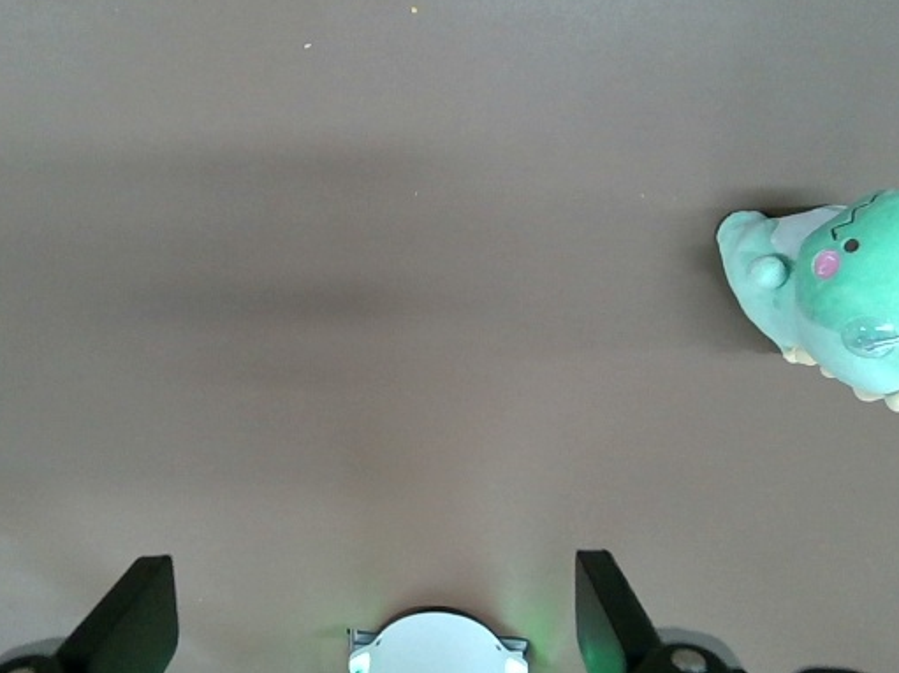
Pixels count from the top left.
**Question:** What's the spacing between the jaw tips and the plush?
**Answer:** About 354 mm

